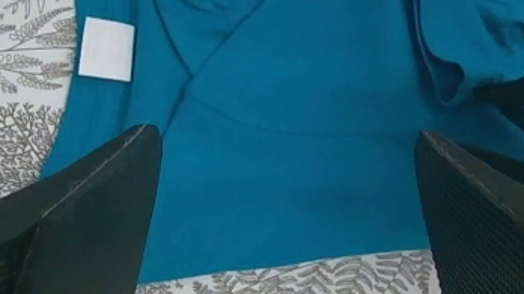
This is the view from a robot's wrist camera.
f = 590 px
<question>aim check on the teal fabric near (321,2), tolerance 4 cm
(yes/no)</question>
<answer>no</answer>
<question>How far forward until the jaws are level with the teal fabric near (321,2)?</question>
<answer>about 13.9 cm</answer>
